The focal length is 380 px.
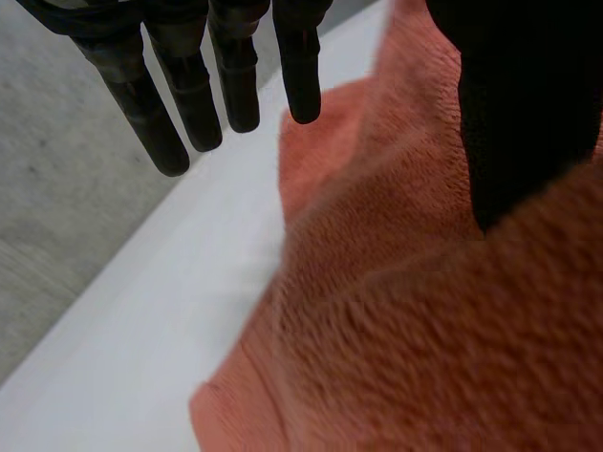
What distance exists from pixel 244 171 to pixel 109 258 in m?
0.25

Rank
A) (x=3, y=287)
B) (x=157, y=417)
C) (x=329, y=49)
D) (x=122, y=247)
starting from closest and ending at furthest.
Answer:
(x=157, y=417), (x=3, y=287), (x=122, y=247), (x=329, y=49)

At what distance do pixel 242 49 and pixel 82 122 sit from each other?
0.50 metres

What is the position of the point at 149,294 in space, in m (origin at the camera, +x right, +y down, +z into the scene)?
(-0.146, 0.066, 0.360)

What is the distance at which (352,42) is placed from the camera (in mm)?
564

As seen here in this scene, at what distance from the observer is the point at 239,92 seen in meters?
0.14

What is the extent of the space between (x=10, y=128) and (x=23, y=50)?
10.9 cm

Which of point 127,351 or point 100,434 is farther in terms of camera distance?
point 127,351

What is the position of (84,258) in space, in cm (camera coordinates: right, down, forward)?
(-30.0, 4.5, 51.7)

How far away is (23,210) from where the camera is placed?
0.47m

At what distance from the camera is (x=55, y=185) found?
1.649ft

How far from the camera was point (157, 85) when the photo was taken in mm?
616

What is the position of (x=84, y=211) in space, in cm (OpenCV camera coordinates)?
(-30.4, -2.0, 52.4)

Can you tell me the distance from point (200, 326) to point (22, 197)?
370 mm

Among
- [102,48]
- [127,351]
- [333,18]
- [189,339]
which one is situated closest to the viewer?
[102,48]

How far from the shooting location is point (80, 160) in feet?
1.73

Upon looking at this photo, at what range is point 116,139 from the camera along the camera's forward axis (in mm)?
563

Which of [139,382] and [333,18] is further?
[333,18]

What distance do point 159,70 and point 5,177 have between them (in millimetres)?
281

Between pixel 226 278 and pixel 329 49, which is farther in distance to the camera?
pixel 329 49

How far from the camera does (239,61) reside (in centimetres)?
13.3

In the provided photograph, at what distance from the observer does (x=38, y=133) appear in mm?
495

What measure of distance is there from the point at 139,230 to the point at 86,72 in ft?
0.80
